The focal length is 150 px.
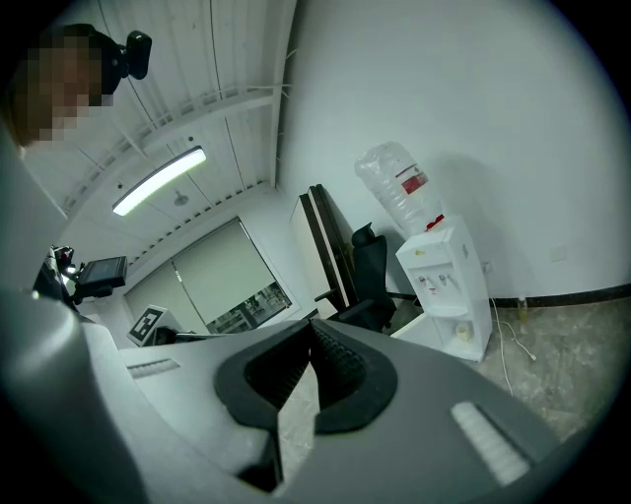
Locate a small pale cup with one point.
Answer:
(463, 333)

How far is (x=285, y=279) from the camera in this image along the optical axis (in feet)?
8.581

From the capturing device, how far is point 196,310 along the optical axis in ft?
7.291

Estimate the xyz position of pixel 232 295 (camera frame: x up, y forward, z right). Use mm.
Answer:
(-907, 2481, -1499)

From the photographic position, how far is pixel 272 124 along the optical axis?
1528 mm

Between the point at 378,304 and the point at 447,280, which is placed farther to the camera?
the point at 378,304

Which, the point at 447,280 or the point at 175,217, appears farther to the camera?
the point at 175,217

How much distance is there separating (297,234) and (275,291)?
1204 mm

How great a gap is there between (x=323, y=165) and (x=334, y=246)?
90.5 cm

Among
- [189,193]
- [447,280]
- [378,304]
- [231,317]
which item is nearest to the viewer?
[447,280]

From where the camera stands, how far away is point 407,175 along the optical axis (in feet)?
1.788

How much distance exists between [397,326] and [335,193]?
5.027 feet

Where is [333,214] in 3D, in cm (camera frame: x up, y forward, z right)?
(41.6, 187.6, 25.3)

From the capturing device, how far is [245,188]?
2.703 m

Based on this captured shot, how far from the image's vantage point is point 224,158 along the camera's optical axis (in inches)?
69.47

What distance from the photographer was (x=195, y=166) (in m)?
1.542

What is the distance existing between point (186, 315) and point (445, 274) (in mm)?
3555

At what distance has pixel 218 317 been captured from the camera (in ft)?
7.637
